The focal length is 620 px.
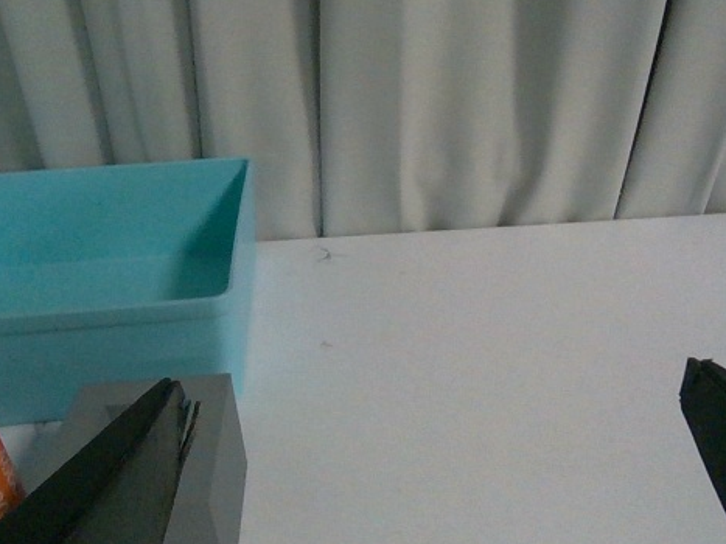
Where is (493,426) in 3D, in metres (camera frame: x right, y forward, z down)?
(0.090, 0.433, 0.107)

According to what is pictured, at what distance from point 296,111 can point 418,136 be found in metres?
0.120

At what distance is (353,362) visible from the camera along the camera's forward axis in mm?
490

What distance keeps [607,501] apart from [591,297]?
0.213m

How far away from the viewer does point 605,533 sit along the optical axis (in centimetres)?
36.4

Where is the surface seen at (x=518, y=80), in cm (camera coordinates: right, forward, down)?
(14.7, 57.9, -18.2)

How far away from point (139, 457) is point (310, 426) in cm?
36.3

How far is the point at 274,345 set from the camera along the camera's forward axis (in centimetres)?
50.8

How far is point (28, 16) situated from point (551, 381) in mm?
510

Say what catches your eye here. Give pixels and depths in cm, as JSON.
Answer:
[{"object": "rectangular-recess cube", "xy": [210, 502], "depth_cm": 30.2}]

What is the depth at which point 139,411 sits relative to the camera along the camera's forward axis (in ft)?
0.290

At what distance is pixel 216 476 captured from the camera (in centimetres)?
31.6

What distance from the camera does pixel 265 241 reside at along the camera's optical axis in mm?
643

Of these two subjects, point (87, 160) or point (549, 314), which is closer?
point (549, 314)

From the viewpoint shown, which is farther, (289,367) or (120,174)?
(120,174)

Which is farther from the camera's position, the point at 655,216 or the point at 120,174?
the point at 655,216

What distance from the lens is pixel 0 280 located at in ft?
1.954

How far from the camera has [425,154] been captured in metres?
0.611
